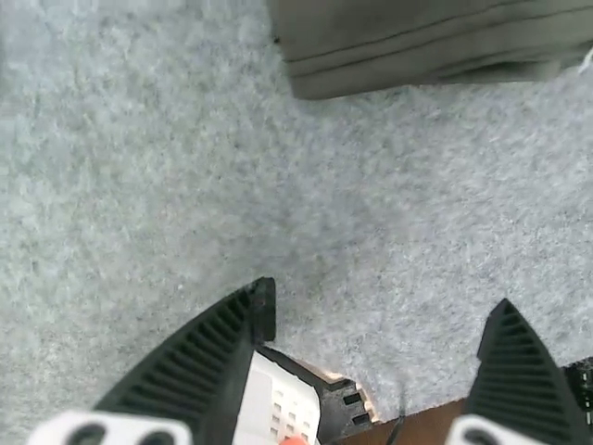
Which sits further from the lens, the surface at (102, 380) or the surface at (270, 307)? the surface at (102, 380)
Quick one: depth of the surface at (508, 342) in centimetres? 10.1 cm
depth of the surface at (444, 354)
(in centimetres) 25.5 cm
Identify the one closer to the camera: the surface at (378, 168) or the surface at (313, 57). the surface at (313, 57)
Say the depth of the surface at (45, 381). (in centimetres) 25.6 cm
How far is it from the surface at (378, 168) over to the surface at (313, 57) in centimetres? 6.6 cm
